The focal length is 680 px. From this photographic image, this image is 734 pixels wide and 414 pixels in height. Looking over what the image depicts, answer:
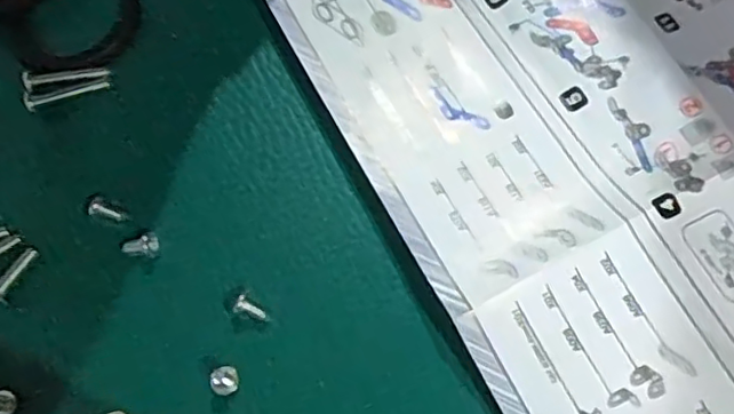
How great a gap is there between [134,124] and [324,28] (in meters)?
0.057

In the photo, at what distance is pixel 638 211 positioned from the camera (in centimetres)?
15.9

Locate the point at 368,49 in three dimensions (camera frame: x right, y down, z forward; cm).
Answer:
(0.0, -4.2, 18.3)

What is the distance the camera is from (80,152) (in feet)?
0.586

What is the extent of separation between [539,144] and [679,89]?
1.55 inches

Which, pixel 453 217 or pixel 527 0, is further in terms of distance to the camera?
pixel 527 0

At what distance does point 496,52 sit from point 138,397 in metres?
0.124

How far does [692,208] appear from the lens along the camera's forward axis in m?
0.160

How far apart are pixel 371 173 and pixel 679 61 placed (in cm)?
8.7

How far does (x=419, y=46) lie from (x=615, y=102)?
0.053 m

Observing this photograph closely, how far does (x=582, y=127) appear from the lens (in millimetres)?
174

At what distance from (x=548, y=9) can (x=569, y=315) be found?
0.083 metres

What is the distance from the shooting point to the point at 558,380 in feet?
0.493

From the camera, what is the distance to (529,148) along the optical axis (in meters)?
0.171

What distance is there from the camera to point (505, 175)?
0.168 metres

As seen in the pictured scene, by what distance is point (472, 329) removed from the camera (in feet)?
0.500

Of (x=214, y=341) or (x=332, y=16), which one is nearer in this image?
(x=214, y=341)

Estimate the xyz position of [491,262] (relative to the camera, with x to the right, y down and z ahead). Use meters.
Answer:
(0.029, 0.013, 0.157)

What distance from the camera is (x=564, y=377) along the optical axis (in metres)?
0.151

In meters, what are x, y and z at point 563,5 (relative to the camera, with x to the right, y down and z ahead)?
(0.053, -0.054, 0.184)
